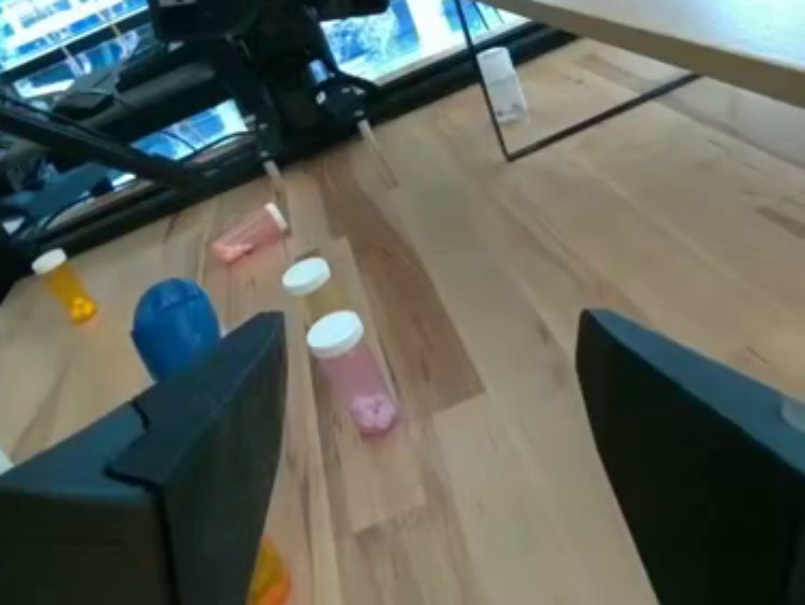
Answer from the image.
Horizontally, relative to the pink bottle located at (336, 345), is the small vial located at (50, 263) left or right in the picture?
left

Is the width of the pink bottle too great for fingers that open to 10 millimetres?
yes

If someone dragged the small vial to the pink bottle, would that drag bring the object closer to the camera or farther from it?
closer

